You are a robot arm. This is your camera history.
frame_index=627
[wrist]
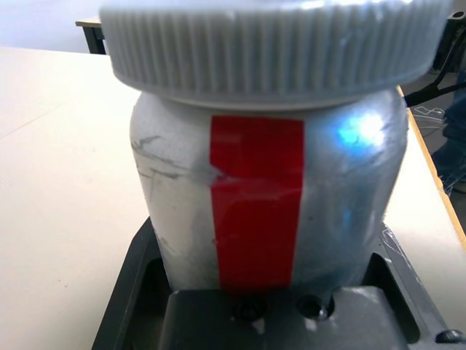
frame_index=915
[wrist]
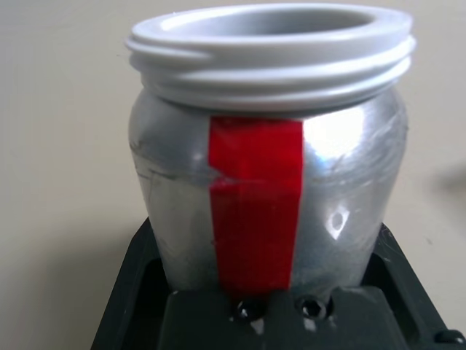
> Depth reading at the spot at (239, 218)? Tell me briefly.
The spot at (239, 218) sits about 2.3 in away.
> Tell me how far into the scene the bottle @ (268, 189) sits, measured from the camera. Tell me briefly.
Estimated at 2.1 in.
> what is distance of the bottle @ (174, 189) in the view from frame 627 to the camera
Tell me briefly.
2.4 in.
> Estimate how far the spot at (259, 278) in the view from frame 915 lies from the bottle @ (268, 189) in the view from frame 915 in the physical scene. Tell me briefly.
Roughly 0.9 in in a straight line.
